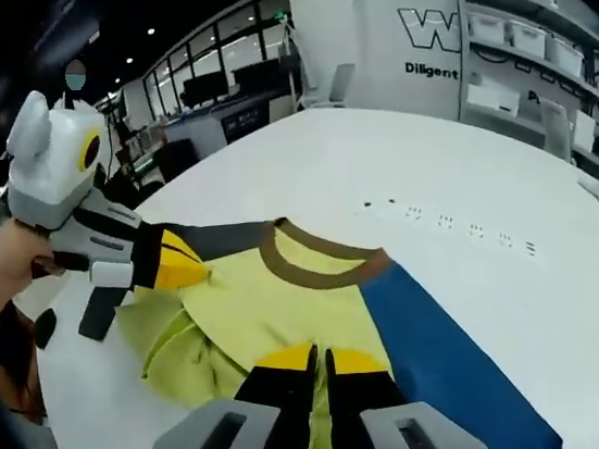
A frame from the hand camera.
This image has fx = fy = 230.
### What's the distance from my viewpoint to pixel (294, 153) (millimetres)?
469 millimetres

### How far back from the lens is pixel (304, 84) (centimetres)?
198.0 centimetres

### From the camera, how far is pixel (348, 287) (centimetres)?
18.9 centimetres

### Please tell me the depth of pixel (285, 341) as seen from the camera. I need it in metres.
0.150 metres

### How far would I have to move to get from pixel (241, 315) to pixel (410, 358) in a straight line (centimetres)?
13.2 centimetres

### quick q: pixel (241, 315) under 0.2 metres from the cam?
yes

